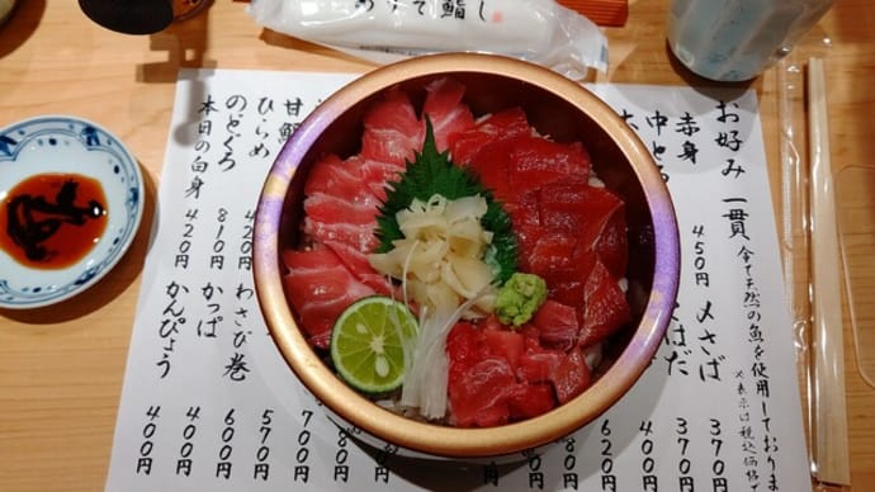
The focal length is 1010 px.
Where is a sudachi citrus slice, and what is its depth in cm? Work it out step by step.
Location: (373, 343)
Endpoints: (360, 389), (383, 296)
Apparent span = √((383 − 360)² + (389 − 296)²) = 96 px
True span ≈ 4.0 cm
Depth = focal length × true span / apparent span = 1010 × 4.0 / 96 = 42.1 cm
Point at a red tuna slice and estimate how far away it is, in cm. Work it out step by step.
Location: (320, 291)
Endpoints: (312, 250), (327, 346)
Apparent span = √((327 − 312)² + (346 − 250)²) = 97 px
True span ≈ 4.2 cm
Depth = focal length × true span / apparent span = 1010 × 4.2 / 97 = 43.7 cm
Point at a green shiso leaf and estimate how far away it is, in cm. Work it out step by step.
Location: (450, 188)
Endpoints: (401, 175), (515, 246)
Apparent span = √((515 − 401)² + (246 − 175)²) = 134 px
True span ≈ 5.9 cm
Depth = focal length × true span / apparent span = 1010 × 5.9 / 134 = 44.5 cm
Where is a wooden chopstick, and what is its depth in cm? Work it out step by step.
Location: (827, 294)
Endpoints: (816, 58), (835, 481)
Apparent span = √((835 − 816)² + (481 − 58)²) = 423 px
True span ≈ 19.6 cm
Depth = focal length × true span / apparent span = 1010 × 19.6 / 423 = 46.8 cm
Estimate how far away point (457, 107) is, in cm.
47.3
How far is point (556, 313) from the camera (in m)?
0.434
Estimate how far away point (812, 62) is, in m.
0.526
